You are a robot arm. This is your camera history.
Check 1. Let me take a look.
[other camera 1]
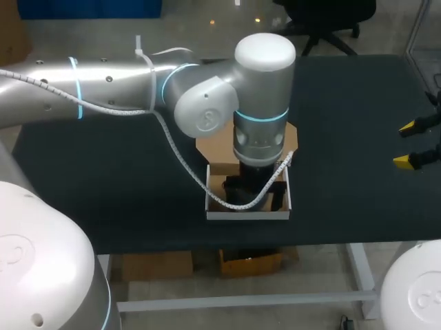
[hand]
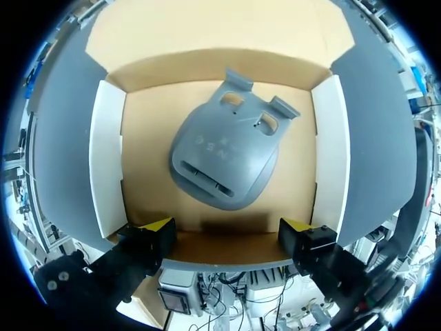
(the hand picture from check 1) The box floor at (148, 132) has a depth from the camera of 12.1 cm.
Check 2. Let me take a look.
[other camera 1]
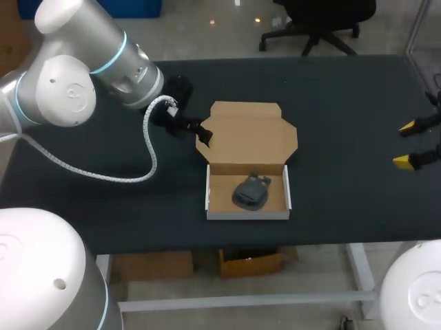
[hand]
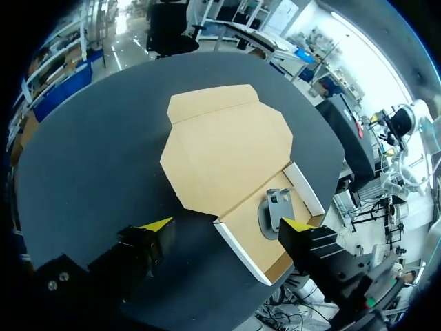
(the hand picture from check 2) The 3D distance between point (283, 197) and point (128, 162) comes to 29.7 cm.
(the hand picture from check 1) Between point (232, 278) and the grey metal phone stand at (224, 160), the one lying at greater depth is point (232, 278).
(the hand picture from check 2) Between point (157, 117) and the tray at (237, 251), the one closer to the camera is the tray at (237, 251).
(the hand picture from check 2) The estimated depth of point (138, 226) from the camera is 18.3 cm.
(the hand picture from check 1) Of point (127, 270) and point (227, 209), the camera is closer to point (127, 270).
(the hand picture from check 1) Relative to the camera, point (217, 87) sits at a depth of 11.6 cm.
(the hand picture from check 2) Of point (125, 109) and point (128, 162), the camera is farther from point (125, 109).
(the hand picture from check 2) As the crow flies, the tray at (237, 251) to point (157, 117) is 29.5 cm.
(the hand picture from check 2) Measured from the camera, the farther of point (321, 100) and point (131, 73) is point (321, 100).
